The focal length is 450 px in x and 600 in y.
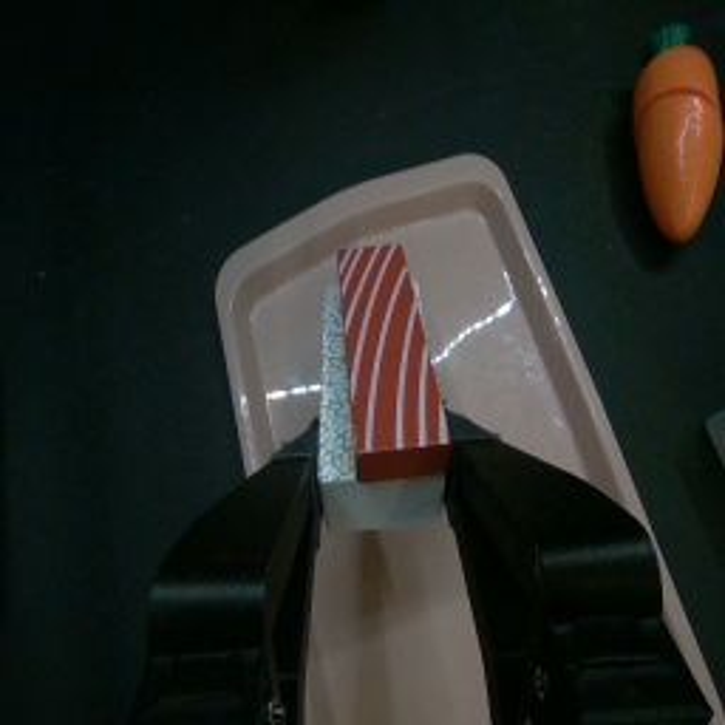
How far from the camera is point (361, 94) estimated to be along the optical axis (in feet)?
0.855

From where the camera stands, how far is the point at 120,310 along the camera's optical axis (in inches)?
9.09

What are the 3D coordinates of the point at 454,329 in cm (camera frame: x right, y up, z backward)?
(4.4, 1.3, -21.7)

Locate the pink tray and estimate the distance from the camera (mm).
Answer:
[284, 312], 225 mm

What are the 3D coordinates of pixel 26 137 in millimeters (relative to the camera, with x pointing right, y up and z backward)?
(-204, 104, -266)

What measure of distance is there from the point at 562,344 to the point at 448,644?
0.362ft

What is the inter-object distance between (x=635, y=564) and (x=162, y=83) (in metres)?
0.304

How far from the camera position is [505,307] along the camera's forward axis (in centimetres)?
21.8

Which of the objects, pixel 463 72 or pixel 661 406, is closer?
pixel 661 406

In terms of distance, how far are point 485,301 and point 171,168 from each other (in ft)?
0.606

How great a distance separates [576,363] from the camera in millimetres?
198

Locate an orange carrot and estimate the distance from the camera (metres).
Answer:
(672, 143), 0.205 metres

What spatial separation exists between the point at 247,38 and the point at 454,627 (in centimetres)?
27.8

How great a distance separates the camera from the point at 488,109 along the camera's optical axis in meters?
0.253

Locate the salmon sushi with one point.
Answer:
[383, 355]

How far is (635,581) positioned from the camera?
2.81 inches

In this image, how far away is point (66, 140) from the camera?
10.39 inches

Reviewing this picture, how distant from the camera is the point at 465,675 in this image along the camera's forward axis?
176 mm

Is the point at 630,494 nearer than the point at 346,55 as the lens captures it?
Yes
